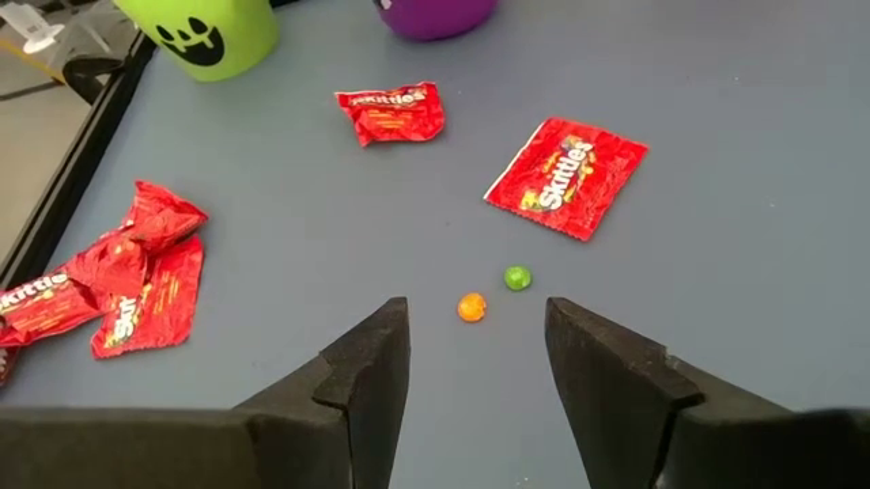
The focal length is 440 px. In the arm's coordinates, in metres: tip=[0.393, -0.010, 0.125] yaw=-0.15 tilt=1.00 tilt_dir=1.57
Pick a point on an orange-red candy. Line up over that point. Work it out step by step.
Orange-red candy: pixel (472, 303)
Going straight down, the gripper lands at: (520, 443)
Gap right in the picture ≈ -0.018 m
Gap up in the picture ≈ 0.073 m
Picture right, in the arm's axes = (cos(yaw), sin(yaw)) = (cos(-0.15), sin(-0.15)) = (0.989, -0.149)
Picture up, in the arm's axes = (-sin(yaw), cos(yaw)) = (0.149, 0.989)
Move = gap right × picture right + gap up × picture up = -0.018 × (0.989, -0.149) + 0.073 × (0.149, 0.989) = (-0.007, 0.075) m
New position = tip + move = (0.393, -0.010) + (-0.007, 0.075) = (0.386, 0.065) m
Distance to move = √((-0.007)² + 0.075²) = 0.075 m
Already lined up (within 0.02 m)? 0.075 ≥ 0.02, so no
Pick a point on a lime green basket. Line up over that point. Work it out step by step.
Lime green basket: pixel (215, 33)
Going straight down, the gripper lands at: (520, 443)
Gap right in the picture ≈ -0.240 m
Gap up in the picture ≈ 0.356 m
Picture right, in the arm's axes = (cos(yaw), sin(yaw)) = (cos(-0.15), sin(-0.15)) = (0.989, -0.149)
Picture up, in the arm's axes = (-sin(yaw), cos(yaw)) = (0.149, 0.989)
Move = gap right × picture right + gap up × picture up = -0.240 × (0.989, -0.149) + 0.356 × (0.149, 0.989) = (-0.184, 0.388) m
New position = tip + move = (0.393, -0.010) + (-0.184, 0.388) = (0.209, 0.378) m
Distance to move = √((-0.184)² + 0.388²) = 0.429 m
Already lined up (within 0.02 m)? 0.429 ≥ 0.02, so no
